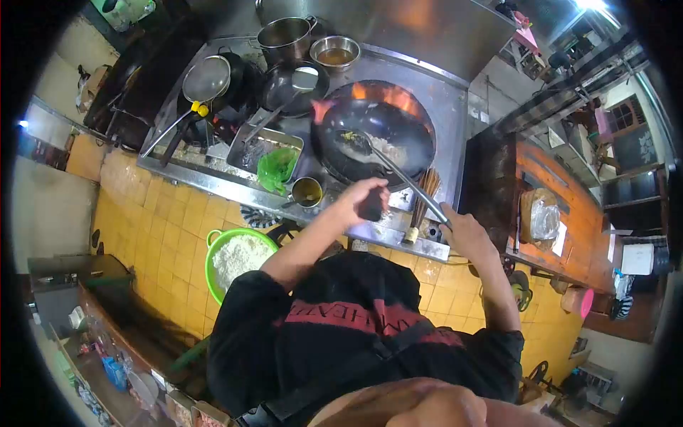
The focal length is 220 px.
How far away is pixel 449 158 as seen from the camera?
0.81m

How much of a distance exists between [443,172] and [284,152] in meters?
0.61

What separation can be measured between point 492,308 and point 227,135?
3.081 feet

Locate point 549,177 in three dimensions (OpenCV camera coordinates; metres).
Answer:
(0.944, -0.177, 0.694)

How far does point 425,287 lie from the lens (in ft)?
4.54

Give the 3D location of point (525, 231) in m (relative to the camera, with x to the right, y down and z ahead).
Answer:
(0.663, 0.062, 0.627)

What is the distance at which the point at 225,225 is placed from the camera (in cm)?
136.2

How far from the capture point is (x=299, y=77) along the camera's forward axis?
2.423ft

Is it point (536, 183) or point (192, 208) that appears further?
point (192, 208)

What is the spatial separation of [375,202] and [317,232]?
127 millimetres

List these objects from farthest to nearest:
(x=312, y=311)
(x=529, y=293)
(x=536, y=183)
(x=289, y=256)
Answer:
(x=529, y=293), (x=536, y=183), (x=289, y=256), (x=312, y=311)

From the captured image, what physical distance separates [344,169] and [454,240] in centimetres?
43.6

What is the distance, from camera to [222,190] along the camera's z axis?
0.69 m

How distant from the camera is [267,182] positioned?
2.106 ft

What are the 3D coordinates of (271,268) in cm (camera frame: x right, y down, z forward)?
(-14.2, 9.9, 38.0)

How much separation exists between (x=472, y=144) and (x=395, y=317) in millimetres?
986

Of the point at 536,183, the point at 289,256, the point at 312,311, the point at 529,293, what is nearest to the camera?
the point at 312,311

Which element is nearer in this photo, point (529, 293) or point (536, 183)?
point (536, 183)

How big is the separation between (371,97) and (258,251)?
2.343 ft

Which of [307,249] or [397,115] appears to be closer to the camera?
[307,249]

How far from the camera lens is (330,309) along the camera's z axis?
11.09 inches

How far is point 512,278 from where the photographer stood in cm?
129.0

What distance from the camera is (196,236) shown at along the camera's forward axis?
1.29 m
